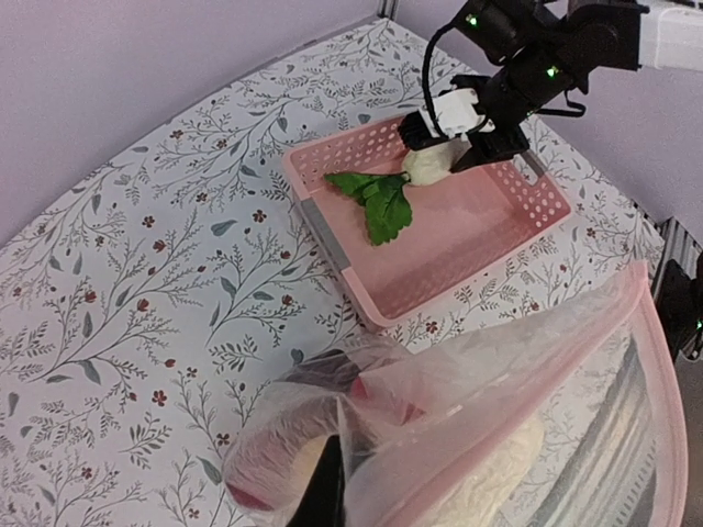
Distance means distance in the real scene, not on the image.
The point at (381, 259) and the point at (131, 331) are 29.5 cm apart.
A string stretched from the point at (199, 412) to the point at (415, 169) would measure 36.7 cm.
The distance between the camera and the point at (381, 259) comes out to 42.5 cm.
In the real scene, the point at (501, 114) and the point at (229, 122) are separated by 36.5 cm, point to point.
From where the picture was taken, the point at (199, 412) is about 33.5 cm away.
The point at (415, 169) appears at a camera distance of 44.2 cm.
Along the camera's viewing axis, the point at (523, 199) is 46.0 cm out.
